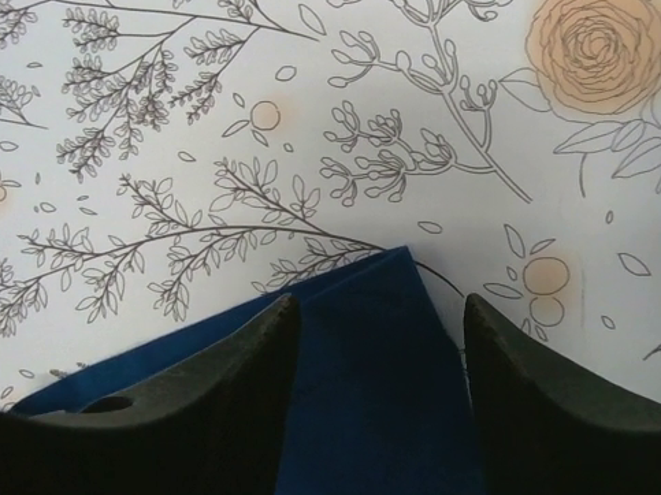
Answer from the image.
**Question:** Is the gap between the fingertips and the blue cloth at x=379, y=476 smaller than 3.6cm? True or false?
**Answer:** false

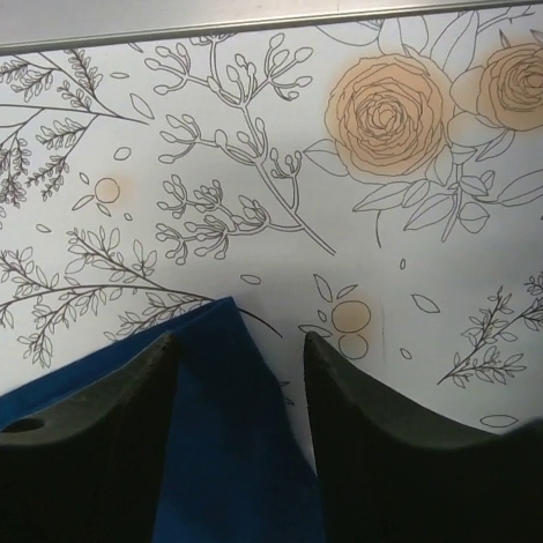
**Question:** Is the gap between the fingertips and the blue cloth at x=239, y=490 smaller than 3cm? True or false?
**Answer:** false

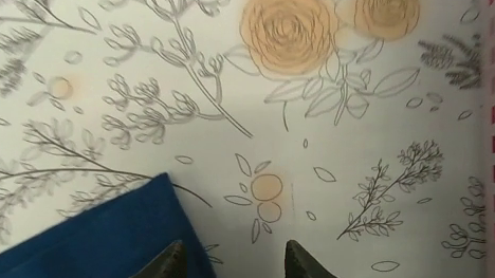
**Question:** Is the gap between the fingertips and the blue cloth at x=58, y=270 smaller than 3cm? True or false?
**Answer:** false

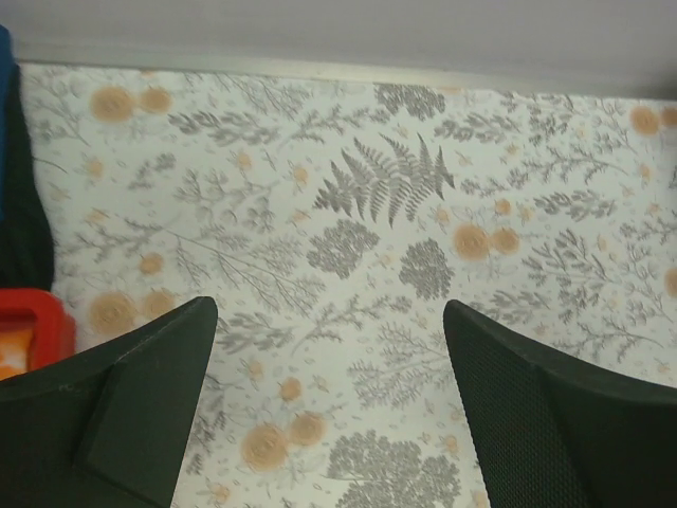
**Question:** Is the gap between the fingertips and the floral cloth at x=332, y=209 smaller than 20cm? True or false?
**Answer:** false

